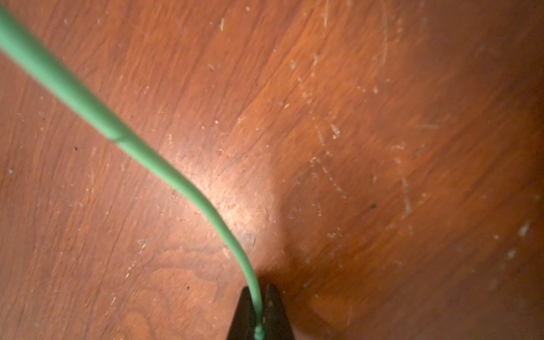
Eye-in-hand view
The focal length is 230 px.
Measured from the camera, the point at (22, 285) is 5.2 inches away.
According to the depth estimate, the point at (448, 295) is 3.3 inches from the camera.
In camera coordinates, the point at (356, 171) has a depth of 3.2 inches.
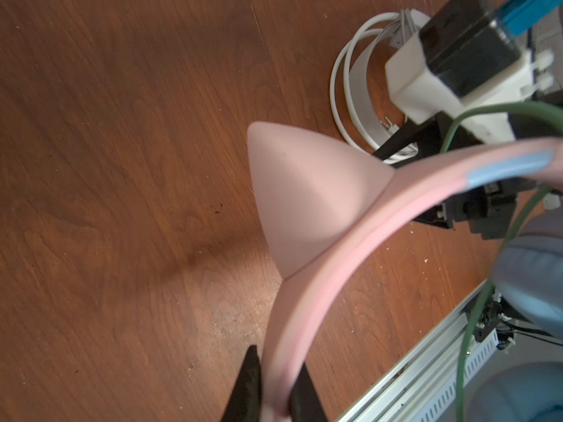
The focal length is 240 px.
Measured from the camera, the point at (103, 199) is 8.3 inches away.
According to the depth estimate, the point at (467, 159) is 2.5 inches from the camera.
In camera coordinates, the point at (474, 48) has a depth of 4.2 inches.
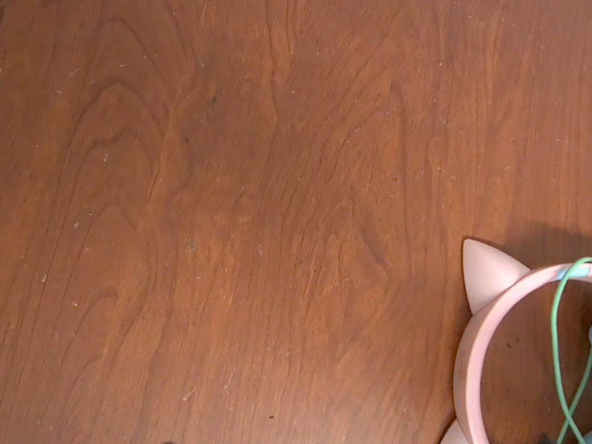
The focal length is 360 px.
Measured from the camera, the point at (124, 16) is 10.7 inches away.
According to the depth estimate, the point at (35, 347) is 9.1 inches from the camera.
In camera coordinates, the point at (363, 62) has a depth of 10.8 inches.
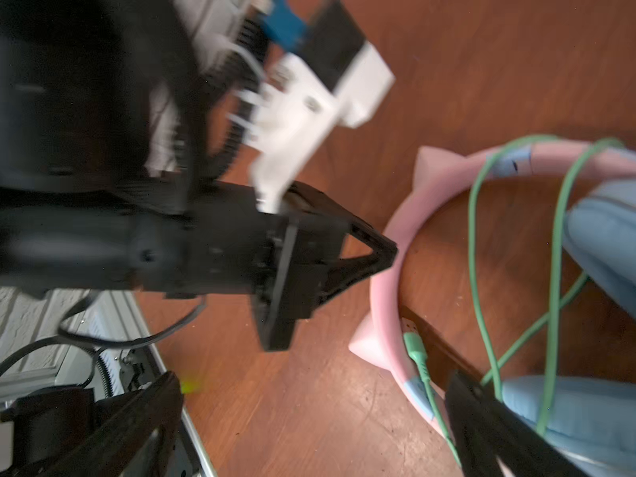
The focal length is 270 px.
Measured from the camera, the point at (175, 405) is 3.4 inches away.
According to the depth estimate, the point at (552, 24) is 7.6 inches from the camera.
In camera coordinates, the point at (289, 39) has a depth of 4.5 inches.
